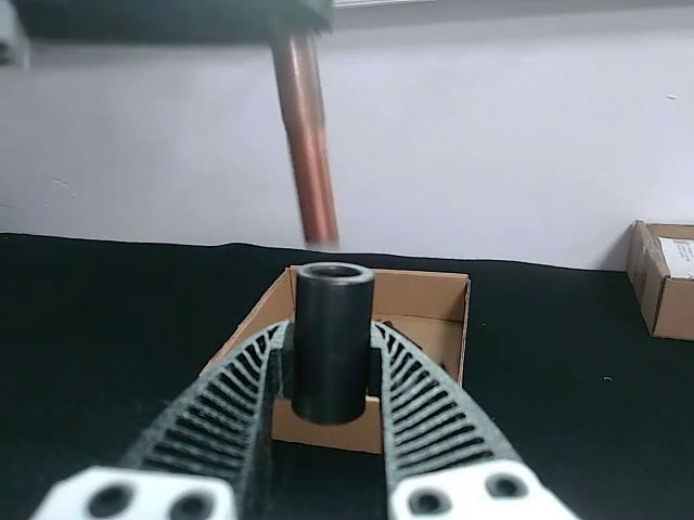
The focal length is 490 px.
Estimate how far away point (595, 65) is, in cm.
41.0
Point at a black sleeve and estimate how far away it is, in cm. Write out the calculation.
Pixel: (331, 341)
Edges: (323, 425), (330, 262)
Size in pixels = √((330 - 323)² + (425 - 262)²) = 163 px
Physical size ≈ 4.0 cm
Distance from the camera = focal length × physical size / size in pixels = 490 × 4.0 / 163 = 12.0 cm
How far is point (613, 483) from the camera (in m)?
0.261
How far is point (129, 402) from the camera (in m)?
0.359
